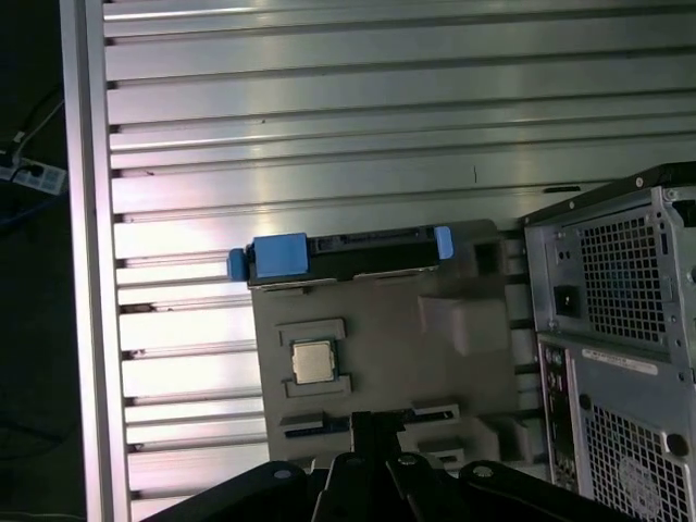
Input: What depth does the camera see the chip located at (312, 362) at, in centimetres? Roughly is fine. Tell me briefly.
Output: From the lens, the chip located at (312, 362) is about 36cm away.
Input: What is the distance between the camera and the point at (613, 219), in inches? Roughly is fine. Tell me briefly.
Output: The point at (613, 219) is at a depth of 11in.
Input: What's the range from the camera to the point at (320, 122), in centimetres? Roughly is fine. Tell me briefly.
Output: From the lens, the point at (320, 122) is about 39cm away.
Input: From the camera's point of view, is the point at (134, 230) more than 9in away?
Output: Yep
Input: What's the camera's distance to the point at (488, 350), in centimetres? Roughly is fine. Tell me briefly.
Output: The point at (488, 350) is at a depth of 23cm.
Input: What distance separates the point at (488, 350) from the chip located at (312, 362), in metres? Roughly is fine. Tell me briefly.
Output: The distance of the point at (488, 350) from the chip located at (312, 362) is about 0.16m.
